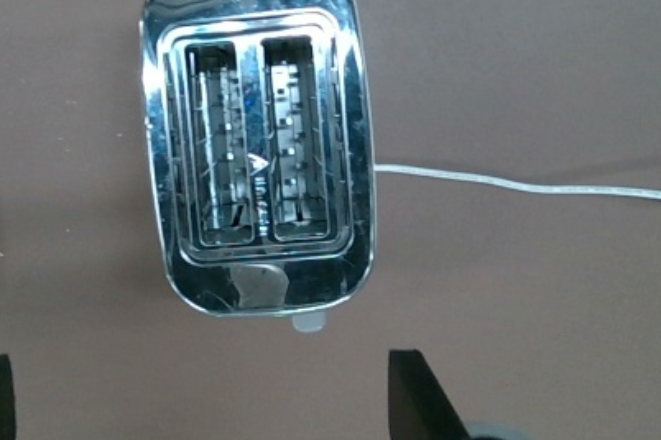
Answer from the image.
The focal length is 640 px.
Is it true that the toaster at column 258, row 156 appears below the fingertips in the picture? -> no
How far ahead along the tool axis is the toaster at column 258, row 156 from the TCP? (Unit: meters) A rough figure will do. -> 0.27
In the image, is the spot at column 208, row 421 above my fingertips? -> no
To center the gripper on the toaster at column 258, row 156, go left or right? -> right
